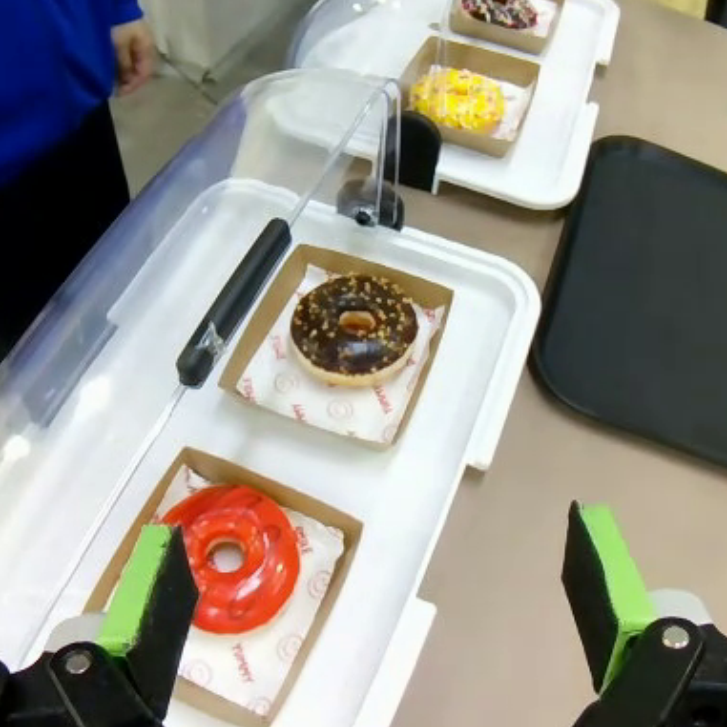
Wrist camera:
Is it wrong to say the chocolate donut seen at x=355, y=323 isn't to the left of the red-glazed donut seen at x=220, y=514? -> No
If your eyes travel up the frame, which of the red-glazed donut seen at x=220, y=514 or the chocolate donut seen at x=355, y=323 is the final one they meet? -> The chocolate donut
In the camera image, which one lacks the other on its right side: the red-glazed donut seen at x=220, y=514 or the chocolate donut seen at x=355, y=323? -> The chocolate donut
